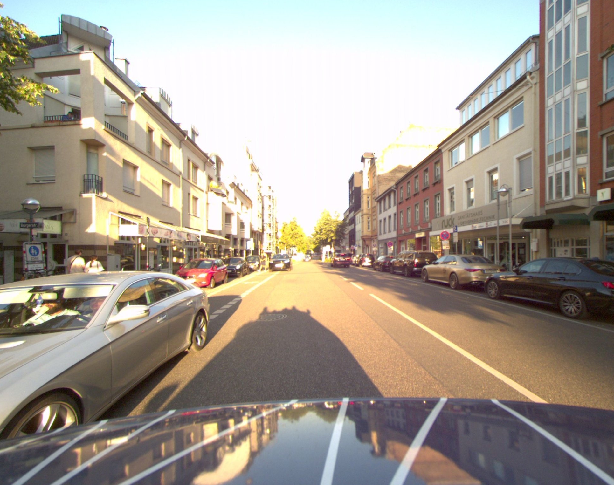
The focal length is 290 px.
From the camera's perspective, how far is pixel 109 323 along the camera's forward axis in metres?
3.15

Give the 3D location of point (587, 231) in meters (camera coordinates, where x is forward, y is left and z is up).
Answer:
(9.71, -10.77, 0.45)

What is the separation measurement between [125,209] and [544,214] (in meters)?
20.3

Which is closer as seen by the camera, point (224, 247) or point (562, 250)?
point (562, 250)

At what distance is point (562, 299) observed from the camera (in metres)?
6.10

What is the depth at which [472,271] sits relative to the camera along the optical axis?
10.4m

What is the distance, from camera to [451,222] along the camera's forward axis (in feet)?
59.1

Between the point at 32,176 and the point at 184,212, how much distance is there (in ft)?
29.8

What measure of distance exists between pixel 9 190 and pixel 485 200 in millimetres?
24167

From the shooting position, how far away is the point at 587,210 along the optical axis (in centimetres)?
957

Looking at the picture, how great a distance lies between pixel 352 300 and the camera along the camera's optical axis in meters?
9.50

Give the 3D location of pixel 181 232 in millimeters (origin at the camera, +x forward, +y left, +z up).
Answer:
(19770, 7777, 585)

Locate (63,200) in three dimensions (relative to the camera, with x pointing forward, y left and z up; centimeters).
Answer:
(1459, 1058, 180)

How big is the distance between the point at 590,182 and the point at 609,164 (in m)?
0.82

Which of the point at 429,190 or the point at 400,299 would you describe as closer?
the point at 400,299

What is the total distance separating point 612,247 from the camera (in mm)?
9223

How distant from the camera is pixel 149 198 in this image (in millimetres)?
18734

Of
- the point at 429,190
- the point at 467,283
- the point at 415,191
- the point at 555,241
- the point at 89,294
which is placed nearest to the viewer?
the point at 89,294

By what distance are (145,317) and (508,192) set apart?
45.3 ft

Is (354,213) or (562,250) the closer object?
(562,250)

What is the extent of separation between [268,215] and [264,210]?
1.42m

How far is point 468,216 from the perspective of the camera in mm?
15932

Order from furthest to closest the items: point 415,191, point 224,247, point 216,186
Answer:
point 224,247, point 216,186, point 415,191
